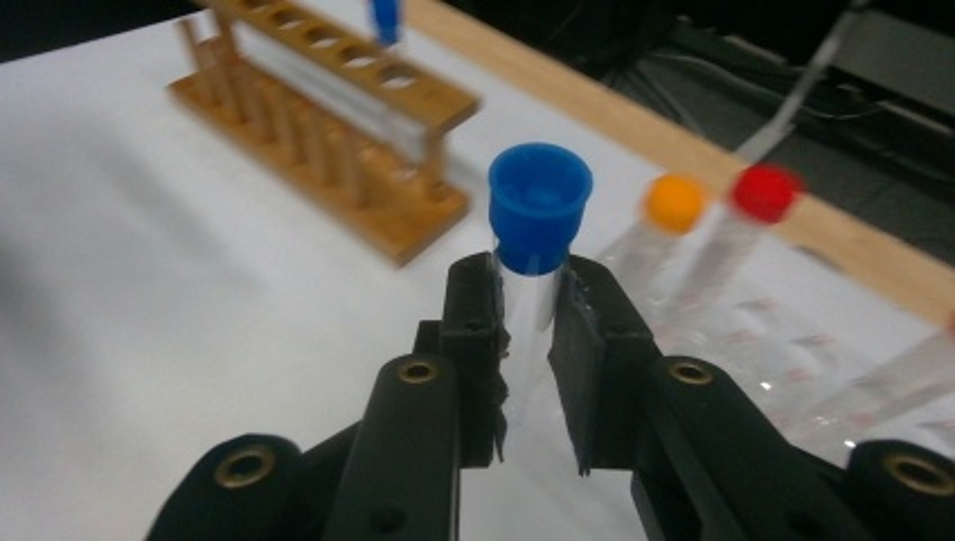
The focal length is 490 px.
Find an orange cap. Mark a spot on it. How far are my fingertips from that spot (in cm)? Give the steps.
Where the fingertips would meet: at (515, 298), depth ≈ 11.2 cm
Orange cap: at (674, 201), depth ≈ 16.7 cm
Forward = object depth − fingertip depth = 16.7 − 11.2 = 5.5 cm
Right of the fingertips ≈ 5.9 cm
Down from the fingertips ≈ -3.0 cm
Total distance = √(forward² + right² + down²) = √(5.5² + 5.9² + (-3.0)²) = 8.6 cm
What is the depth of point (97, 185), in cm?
31.1
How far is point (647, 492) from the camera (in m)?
0.072
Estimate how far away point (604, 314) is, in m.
0.078
